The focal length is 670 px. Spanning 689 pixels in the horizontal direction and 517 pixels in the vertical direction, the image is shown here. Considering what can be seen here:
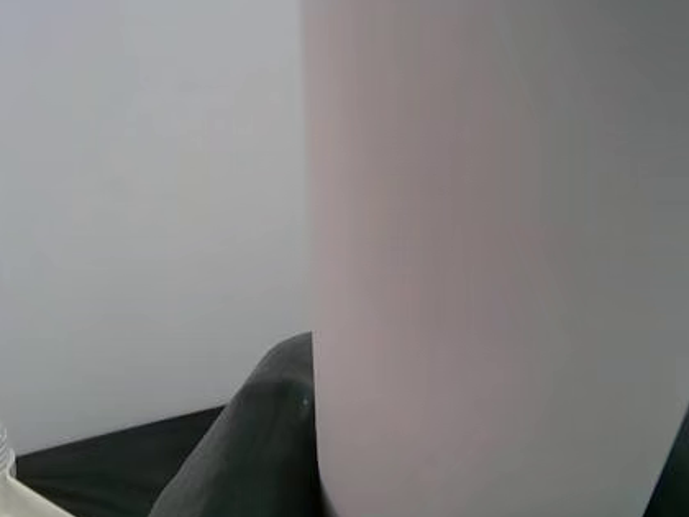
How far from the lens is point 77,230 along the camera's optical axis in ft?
1.467

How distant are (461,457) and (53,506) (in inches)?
18.16

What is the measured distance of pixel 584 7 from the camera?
48 mm

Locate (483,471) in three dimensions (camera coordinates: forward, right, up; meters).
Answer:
(0.052, 0.011, -0.017)

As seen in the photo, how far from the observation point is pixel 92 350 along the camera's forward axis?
46.8cm

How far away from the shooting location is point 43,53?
42.4 cm

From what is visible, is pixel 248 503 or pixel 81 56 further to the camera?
pixel 81 56

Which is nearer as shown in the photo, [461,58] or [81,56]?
[461,58]

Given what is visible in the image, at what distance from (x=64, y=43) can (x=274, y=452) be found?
435 mm

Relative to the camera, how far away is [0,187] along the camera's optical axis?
0.413 metres

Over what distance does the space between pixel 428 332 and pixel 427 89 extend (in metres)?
0.019

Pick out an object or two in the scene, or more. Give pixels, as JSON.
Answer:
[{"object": "leg", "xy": [501, 240]}]

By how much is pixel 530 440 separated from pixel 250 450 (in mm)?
26

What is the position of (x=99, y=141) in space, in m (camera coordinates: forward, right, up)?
(0.451, -0.161, 0.076)

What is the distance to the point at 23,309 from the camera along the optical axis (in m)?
0.431

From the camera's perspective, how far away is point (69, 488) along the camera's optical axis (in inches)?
17.85

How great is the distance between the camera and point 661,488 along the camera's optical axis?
5.7 centimetres
